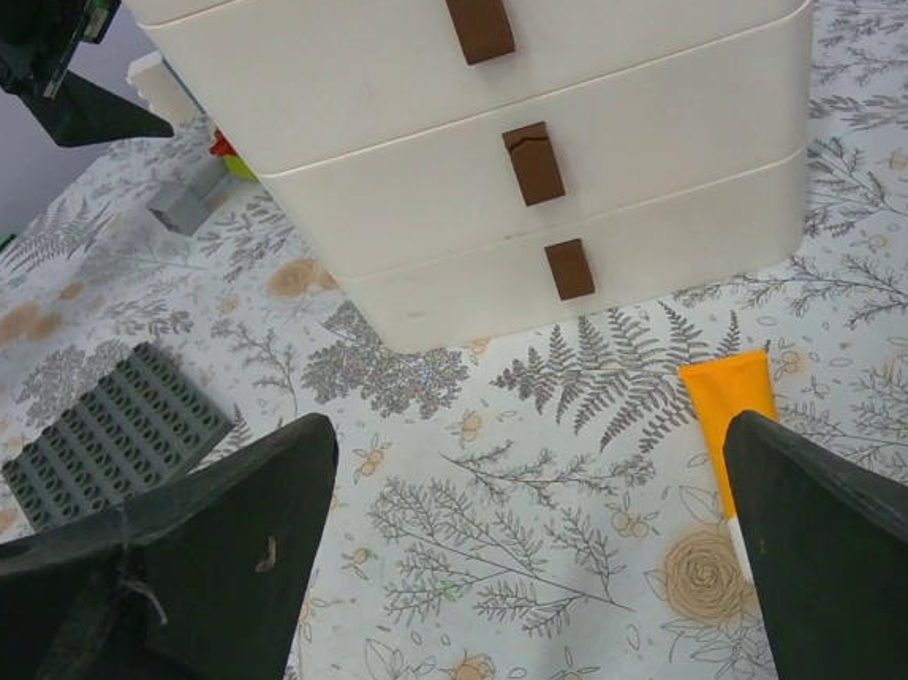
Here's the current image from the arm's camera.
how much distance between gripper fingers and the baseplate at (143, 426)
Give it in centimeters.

Approximately 40.2 cm.

